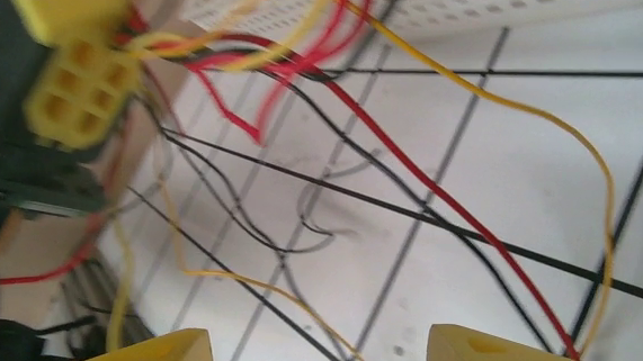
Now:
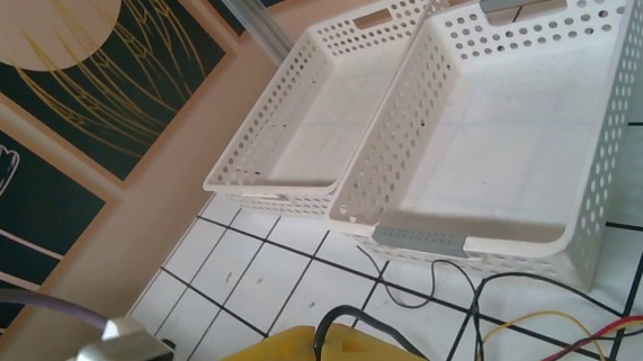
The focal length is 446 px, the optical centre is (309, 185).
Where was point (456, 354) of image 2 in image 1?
[469, 124]
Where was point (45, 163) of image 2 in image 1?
hidden
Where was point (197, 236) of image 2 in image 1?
[192, 88]
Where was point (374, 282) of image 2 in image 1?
[372, 75]
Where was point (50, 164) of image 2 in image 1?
hidden
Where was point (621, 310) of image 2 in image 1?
out of view
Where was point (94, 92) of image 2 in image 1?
out of view
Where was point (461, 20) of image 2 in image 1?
out of view
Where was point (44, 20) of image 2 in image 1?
out of view
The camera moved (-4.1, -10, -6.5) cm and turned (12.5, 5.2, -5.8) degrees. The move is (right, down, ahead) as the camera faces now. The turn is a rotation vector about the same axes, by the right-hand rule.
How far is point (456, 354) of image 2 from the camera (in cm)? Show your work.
In image 1: (469, 124)
Lens distortion: small
Corrected for the turn = (469, 124) rotated by (-12.5, -5.2, 5.8) degrees = (425, 236)
Parallax in y = 236 - 354 = -118 px
Pixels from centre = 236 - 185 = 51 px
Depth = (focal length * move down - pixels from centre * move ahead) / parallax = (446 * (-10) - 51 * (-6.5)) / (-118) = (-4460 - (-331.5)) / (-118) = -4128.5 / (-118) = 35.0 cm
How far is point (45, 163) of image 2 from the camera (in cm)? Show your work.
In image 1: hidden, so can't triangulate
Depth by eye ~ 66.9 cm
